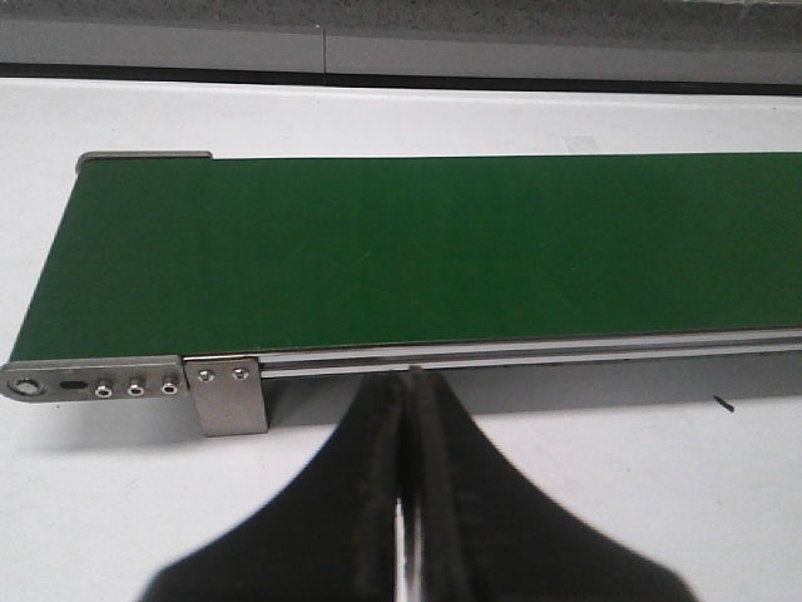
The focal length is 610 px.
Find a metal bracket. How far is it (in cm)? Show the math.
Position in the image: (223, 385)
Edges: (195, 401), (261, 391)
Apparent size = √((261 − 195)² + (401 − 391)²) = 67 px
Real size ≈ 3.3 cm
Distance from the camera = focal length × real size ÷ apparent size = 610 × 3.3 ÷ 67 = 30.0 cm
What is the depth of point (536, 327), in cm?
31.2
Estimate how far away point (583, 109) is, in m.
0.591
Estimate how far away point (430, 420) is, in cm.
9.8
